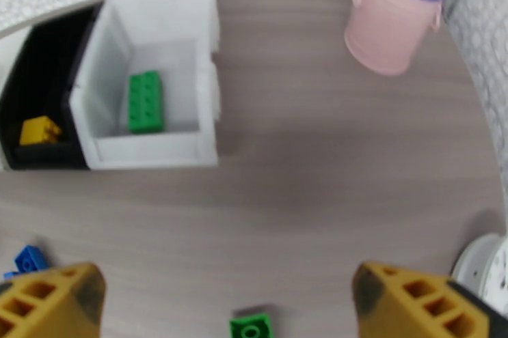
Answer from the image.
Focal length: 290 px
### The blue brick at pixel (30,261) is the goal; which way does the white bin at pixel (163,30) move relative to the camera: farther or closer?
closer

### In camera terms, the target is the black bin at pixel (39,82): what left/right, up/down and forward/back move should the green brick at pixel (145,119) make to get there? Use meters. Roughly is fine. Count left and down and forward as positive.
[+0.16, -0.06, +0.03]

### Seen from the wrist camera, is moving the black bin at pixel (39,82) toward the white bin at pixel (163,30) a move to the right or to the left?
right

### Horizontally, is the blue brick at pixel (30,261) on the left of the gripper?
Yes.

